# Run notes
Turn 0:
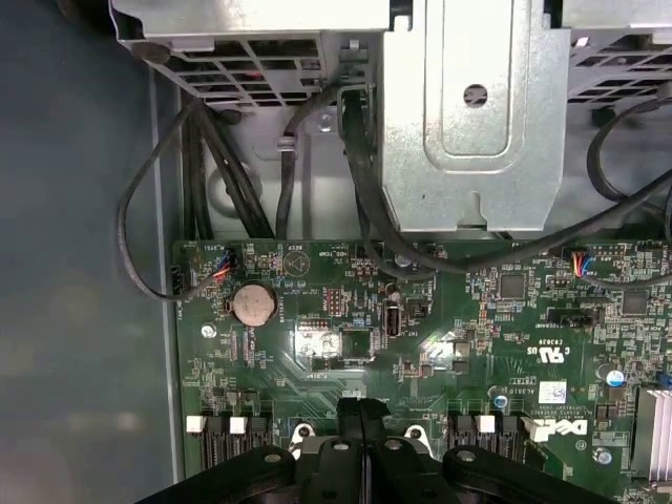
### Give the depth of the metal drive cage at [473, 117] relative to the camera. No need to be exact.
11 centimeters

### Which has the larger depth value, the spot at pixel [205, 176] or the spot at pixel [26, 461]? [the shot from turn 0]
the spot at pixel [205, 176]

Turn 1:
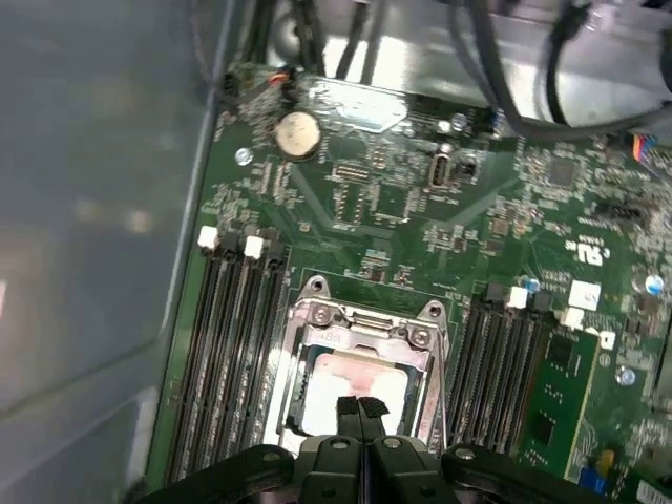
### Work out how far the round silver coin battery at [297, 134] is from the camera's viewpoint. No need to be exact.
19 centimeters

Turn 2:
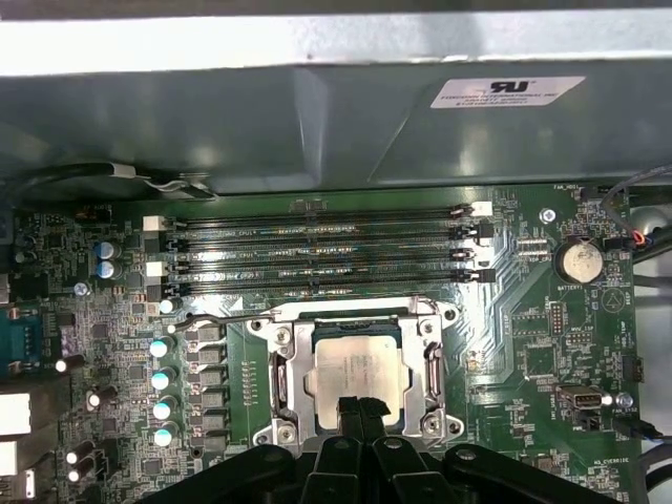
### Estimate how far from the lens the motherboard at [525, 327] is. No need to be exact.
21 centimeters

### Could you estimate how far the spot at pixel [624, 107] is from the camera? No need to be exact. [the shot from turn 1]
20 centimeters

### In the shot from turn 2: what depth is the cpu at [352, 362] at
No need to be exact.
19 centimeters

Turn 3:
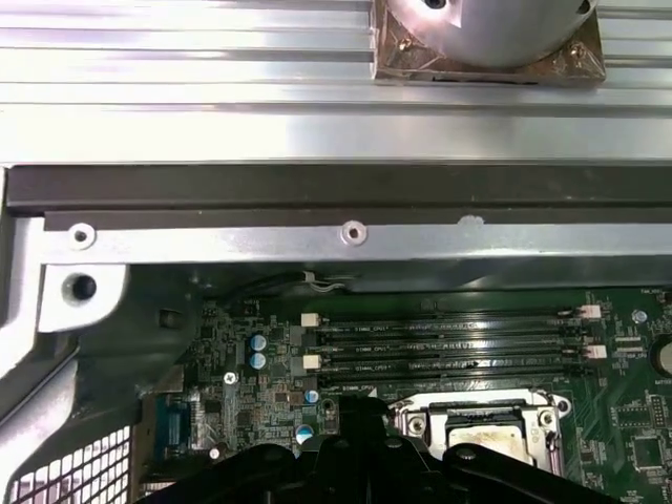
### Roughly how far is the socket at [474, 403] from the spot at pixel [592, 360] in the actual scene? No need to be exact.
7 centimeters

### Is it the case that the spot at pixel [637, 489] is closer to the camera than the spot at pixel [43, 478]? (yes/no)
no

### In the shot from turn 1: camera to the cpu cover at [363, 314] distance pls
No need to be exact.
19 centimeters

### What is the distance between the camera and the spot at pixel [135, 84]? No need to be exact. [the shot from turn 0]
17 centimeters

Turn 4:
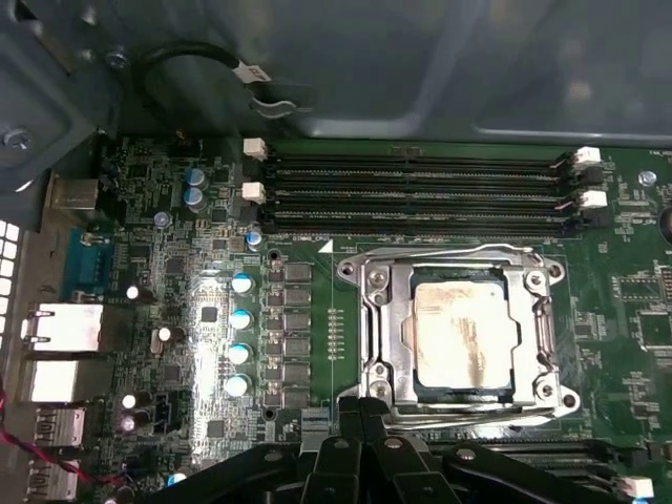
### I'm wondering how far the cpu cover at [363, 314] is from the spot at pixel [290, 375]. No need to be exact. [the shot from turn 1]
5 centimeters

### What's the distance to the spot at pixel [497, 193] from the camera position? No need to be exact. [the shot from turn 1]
19 centimeters

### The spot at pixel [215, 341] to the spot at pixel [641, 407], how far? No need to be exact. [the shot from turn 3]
23 centimeters

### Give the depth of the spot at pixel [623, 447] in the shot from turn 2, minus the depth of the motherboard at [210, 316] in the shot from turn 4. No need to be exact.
3 centimeters

